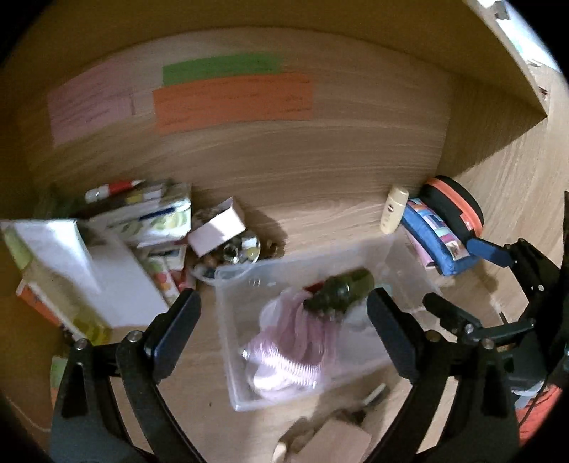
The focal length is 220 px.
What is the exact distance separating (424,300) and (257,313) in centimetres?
21.1

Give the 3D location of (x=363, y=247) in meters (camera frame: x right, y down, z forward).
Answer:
(0.109, 0.023, 0.285)

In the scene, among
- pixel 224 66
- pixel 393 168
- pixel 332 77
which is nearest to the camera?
pixel 224 66

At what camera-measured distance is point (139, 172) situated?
241 millimetres

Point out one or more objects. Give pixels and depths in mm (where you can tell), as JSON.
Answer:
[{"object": "pink ribbed cloth", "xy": [292, 349], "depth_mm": 160}, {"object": "small white box", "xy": [217, 228], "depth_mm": 255}, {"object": "dark green bottle", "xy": [341, 292], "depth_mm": 217}, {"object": "cream bottle", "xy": [393, 210], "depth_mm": 372}, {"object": "clear plastic bin", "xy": [226, 338]}]

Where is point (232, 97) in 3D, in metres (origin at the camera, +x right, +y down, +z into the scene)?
(-0.062, -0.161, 0.225)

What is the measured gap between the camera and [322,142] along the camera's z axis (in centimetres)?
29.9

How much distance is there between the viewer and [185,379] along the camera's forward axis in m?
0.200

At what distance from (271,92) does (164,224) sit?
20.2 centimetres

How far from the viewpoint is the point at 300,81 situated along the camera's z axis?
0.763 ft

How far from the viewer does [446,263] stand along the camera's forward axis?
0.928 ft

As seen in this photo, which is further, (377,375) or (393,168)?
(393,168)

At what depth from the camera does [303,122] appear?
0.271 metres

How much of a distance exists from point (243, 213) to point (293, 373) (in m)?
0.238

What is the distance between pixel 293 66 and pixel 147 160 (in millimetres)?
223

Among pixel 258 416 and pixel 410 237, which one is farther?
pixel 410 237

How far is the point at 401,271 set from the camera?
0.285 meters

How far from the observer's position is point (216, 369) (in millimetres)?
216
